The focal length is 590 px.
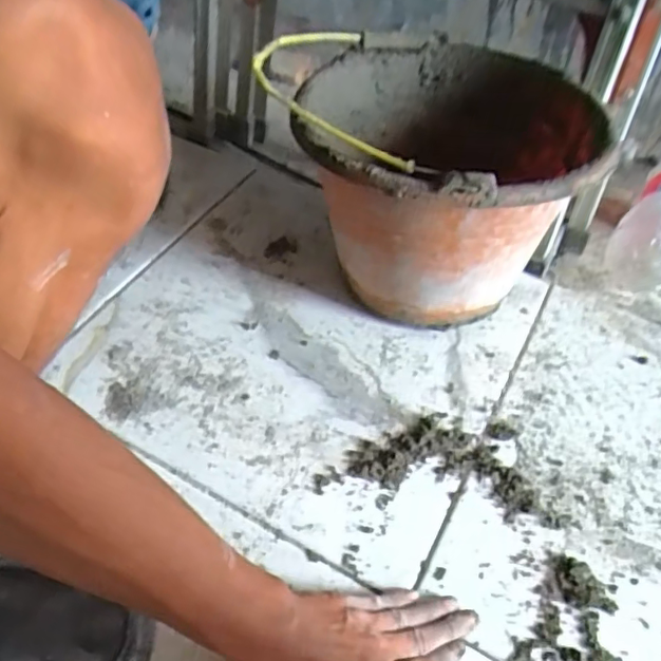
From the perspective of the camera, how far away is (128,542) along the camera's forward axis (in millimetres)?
274

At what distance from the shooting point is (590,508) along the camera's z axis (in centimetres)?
50.0

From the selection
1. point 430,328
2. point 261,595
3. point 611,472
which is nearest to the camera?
point 261,595

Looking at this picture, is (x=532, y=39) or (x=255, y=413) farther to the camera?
(x=532, y=39)

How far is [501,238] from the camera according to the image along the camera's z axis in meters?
0.50

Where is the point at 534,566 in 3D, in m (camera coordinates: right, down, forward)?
(0.162, 0.187, 0.469)

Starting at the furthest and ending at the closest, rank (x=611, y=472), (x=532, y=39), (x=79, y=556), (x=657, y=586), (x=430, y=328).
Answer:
(x=532, y=39), (x=430, y=328), (x=611, y=472), (x=657, y=586), (x=79, y=556)

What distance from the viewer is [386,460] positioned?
519 mm

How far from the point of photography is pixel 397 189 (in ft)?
1.47

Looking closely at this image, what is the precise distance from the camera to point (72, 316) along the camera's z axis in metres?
0.30

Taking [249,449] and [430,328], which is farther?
[430,328]

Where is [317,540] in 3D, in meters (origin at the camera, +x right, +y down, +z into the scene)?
(-0.011, 0.169, 0.478)

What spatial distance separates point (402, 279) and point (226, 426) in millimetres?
212

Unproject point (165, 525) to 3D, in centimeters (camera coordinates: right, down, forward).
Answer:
(-8.1, 9.5, 28.9)

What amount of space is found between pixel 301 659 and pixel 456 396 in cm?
29.2

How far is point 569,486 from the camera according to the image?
20.17 inches

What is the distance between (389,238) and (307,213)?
22.9cm

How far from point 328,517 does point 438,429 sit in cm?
13.1

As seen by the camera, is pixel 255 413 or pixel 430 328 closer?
pixel 255 413

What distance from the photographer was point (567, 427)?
55.0cm

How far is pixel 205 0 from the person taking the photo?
74.8 centimetres

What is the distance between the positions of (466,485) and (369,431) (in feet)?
0.32

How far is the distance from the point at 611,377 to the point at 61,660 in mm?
520
